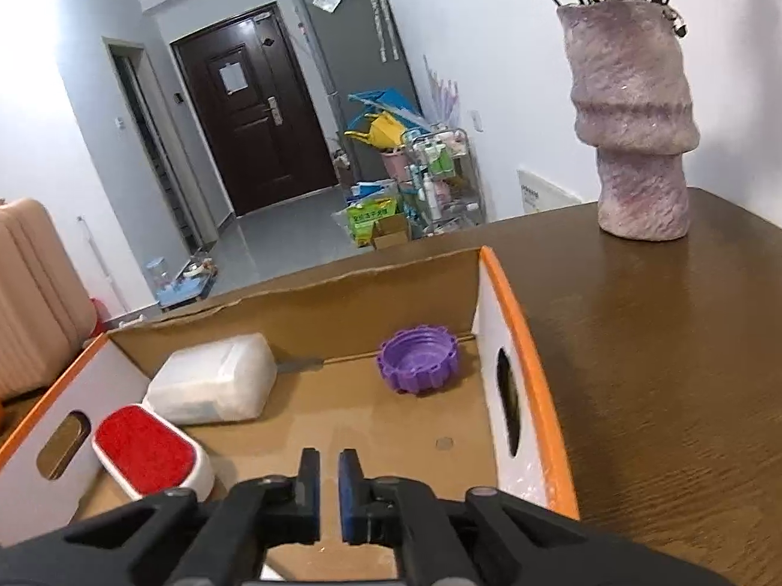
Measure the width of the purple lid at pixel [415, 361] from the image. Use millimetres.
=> 51 millimetres
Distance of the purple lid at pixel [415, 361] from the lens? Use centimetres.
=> 28.2 centimetres
